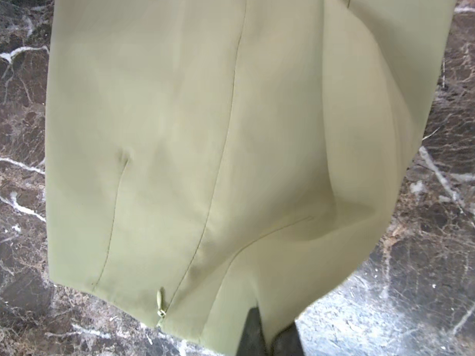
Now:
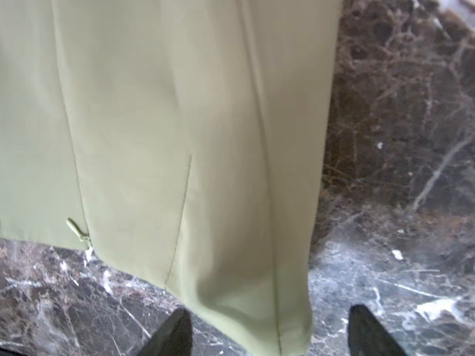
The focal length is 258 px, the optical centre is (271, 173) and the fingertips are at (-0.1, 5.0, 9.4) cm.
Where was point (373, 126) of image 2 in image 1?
[430, 272]
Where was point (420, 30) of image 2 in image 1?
[463, 225]
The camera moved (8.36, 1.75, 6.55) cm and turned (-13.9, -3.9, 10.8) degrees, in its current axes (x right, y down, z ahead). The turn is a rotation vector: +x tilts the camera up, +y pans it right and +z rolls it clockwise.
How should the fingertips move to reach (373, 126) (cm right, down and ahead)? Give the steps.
Match in image 1: (430, 272)
Lens distortion: small
Corrected for the turn = (430, 272) rotated by (13.9, 3.9, -10.8) degrees = (457, 176)
Shift in x = 457 - 373 = 84 px
Pixels from centre = 457 - 271 = 186 px
Depth = (focal length * move right - pixels from centre * move ahead) / shift = (258 * 8.36 - 186 * 6.55) / 84 = (2156.88 - 1218.3) / 84 = 938.58 / 84 = 11.2 cm
Right of the camera = (x - centre x) * depth / focal length = (373 - 271) * 11.2 / 258 = 4.4 cm
Down from the camera = (y - centre y) * depth / focal length = (126 - 173) * 11.2 / 258 = -2.0 cm
Offset = (right, down, depth) - fingertips = (4.4, -2.0, 11.2) - (-0.1, 5.0, 9.4) = (4.5, -7.0, 1.8) cm
Between the fingers? no
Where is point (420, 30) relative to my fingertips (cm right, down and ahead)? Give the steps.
Match in image 1: (463, 225)
Lens distortion: small, but non-square pixels can throw off triangulation
Estimated depth: about 9.9 cm
Right of the camera: about 5.7 cm
Down from the camera: about -5.1 cm
Offset = (right, down, depth) - fingertips = (5.7, -5.1, 9.9) - (-0.1, 5.0, 9.4) = (5.8, -10.1, 0.5) cm
Between the fingers? no
